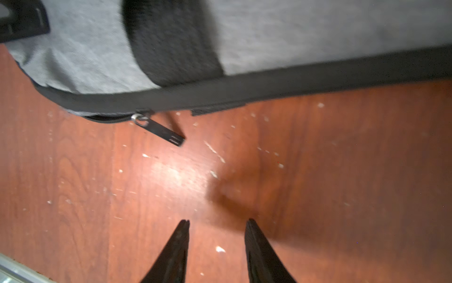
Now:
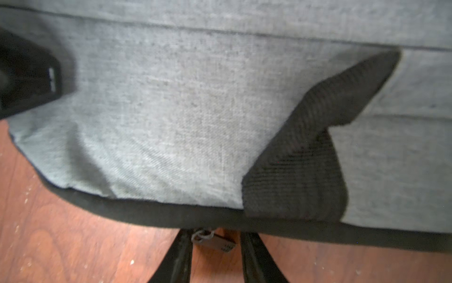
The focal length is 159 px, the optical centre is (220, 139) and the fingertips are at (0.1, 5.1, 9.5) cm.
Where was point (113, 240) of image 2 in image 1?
[106, 157]
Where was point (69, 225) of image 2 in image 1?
[78, 151]
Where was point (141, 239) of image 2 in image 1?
[123, 152]
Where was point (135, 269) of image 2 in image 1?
[124, 175]
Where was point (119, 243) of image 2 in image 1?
[109, 158]
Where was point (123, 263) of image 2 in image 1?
[115, 172]
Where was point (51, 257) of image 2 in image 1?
[73, 175]
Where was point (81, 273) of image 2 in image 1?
[92, 184]
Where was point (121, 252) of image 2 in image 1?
[112, 164]
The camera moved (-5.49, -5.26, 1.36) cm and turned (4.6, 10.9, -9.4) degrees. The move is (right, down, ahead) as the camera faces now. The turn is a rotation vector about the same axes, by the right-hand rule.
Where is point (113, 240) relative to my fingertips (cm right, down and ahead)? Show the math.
Same point in image 1: (106, 157)
Lens distortion: small
Corrected for the turn = (106, 157) rotated by (-4.6, -10.9, 9.4) degrees = (48, 149)
Disparity in y = 149 - 240 = -91 px
Pixels from centre = 149 - 139 = 10 px
Depth = (focal length * move down - pixels from centre * move ahead) / disparity = (159 * (-5.26) - 10 * 1.36) / (-91) = (-836.34 - 13.6) / (-91) = -849.94 / (-91) = 9.3 cm
Right of the camera ≈ -6.3 cm
Down from the camera ≈ 5.6 cm
From the fingertips = (right, down, depth) - fingertips = (-6.3, 5.6, 9.3) - (0.1, 5.1, 9.5) = (-6.4, 0.5, -0.2) cm
Between the fingers? no
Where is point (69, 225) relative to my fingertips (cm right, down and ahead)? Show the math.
Same point in image 1: (78, 151)
Lens distortion: small
Corrected for the turn = (78, 151) rotated by (-4.6, -10.9, 9.4) degrees = (10, 136)
Disparity in y = 136 - 225 = -89 px
Pixels from centre = 136 - 139 = -3 px
Depth = (focal length * move down - pixels from centre * move ahead) / disparity = (159 * (-5.26) - (-3) * 1.36) / (-89) = (-836.34 - (-4.08)) / (-89) = -832.26 / (-89) = 9.4 cm
Right of the camera ≈ -9.0 cm
Down from the camera ≈ 4.7 cm
From the fingertips = (right, down, depth) - fingertips = (-9.0, 4.7, 9.4) - (0.1, 5.1, 9.5) = (-9.1, -0.4, -0.1) cm
Between the fingers? no
